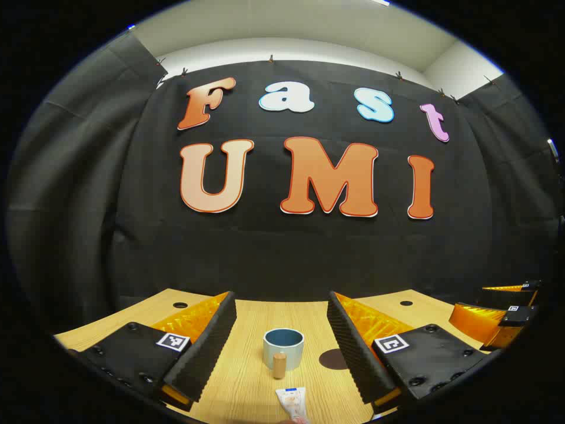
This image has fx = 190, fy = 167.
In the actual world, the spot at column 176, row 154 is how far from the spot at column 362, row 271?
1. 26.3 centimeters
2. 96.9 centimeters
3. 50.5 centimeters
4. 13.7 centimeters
2
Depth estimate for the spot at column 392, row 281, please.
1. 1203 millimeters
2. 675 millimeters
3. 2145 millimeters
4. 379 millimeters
2
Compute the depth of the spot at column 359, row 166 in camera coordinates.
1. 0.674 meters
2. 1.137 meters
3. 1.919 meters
1
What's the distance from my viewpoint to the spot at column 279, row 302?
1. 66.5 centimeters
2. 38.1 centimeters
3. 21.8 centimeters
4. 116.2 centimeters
1
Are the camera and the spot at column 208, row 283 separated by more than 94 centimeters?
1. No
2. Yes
1
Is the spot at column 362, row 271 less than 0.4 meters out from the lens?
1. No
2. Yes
1
